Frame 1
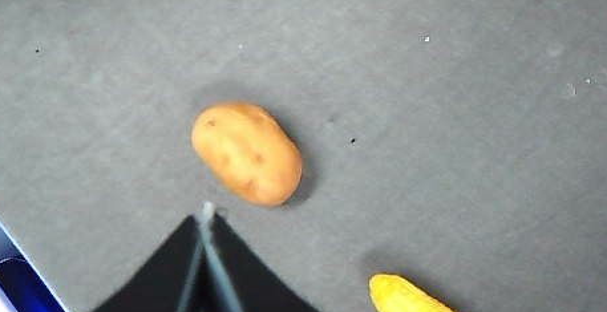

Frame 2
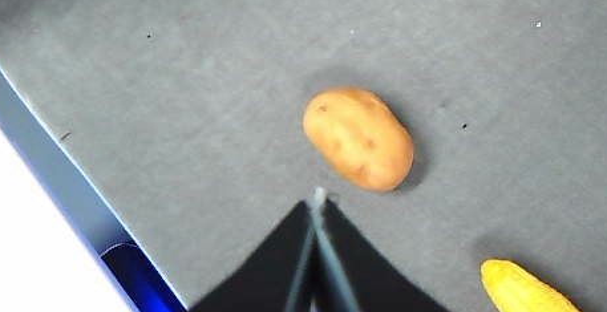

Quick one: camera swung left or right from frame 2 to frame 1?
right
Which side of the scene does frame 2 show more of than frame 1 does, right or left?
left
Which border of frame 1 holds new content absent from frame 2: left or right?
right
